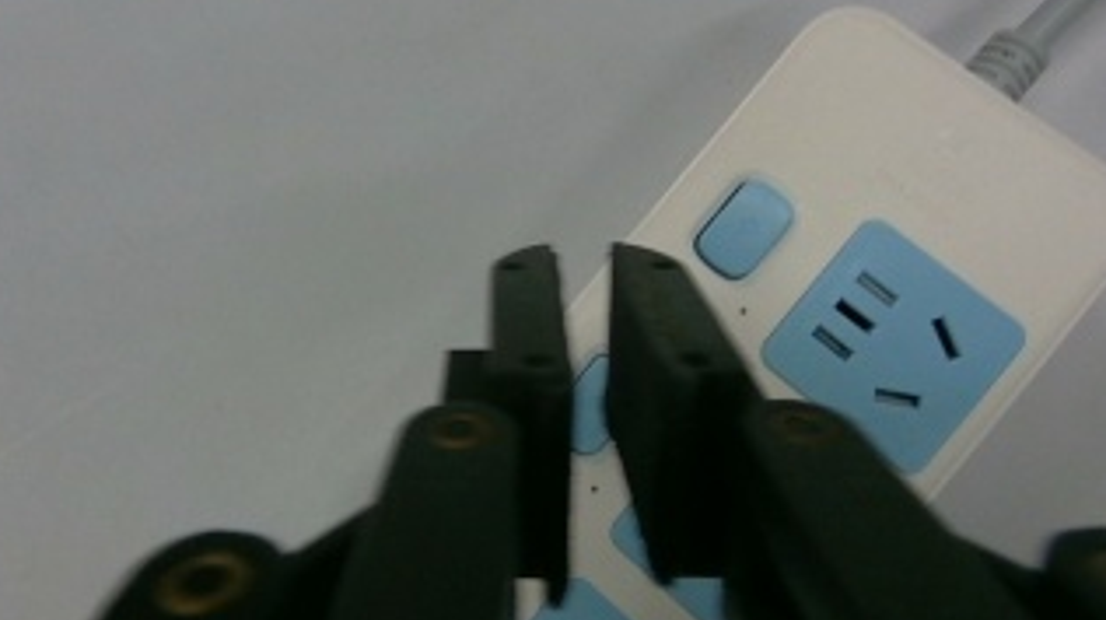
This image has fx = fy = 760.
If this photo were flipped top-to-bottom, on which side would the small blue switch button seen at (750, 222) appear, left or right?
Right
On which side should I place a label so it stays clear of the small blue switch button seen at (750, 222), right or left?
Left
